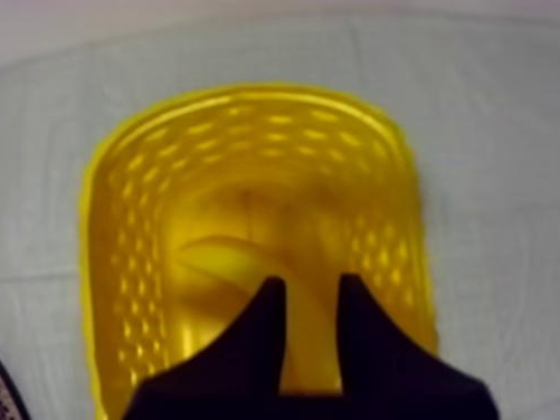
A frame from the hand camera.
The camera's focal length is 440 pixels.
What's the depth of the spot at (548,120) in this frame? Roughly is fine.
35 cm
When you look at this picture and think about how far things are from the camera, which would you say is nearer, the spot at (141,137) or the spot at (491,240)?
the spot at (141,137)
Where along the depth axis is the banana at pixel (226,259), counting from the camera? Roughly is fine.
31 cm
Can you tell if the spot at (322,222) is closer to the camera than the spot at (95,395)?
no
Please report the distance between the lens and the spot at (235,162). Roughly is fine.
31 cm
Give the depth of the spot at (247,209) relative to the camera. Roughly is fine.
32 cm
